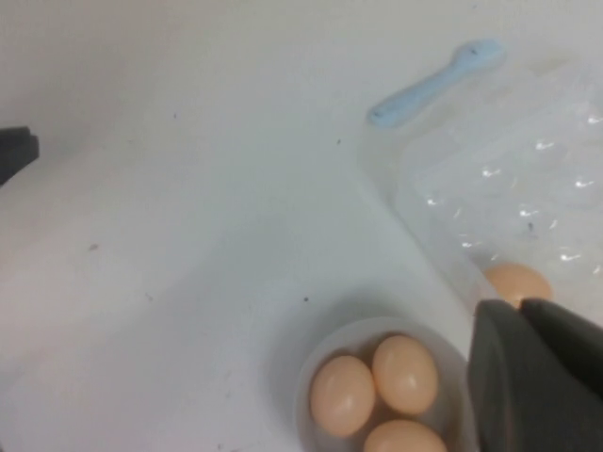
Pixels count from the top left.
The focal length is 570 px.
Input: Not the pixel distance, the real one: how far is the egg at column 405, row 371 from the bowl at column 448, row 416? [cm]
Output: approx. 4.5 centimetres
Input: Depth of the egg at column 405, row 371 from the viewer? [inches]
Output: approx. 14.7 inches
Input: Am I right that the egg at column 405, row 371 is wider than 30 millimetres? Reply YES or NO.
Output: YES
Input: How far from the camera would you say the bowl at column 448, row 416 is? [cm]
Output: approx. 38.3 centimetres
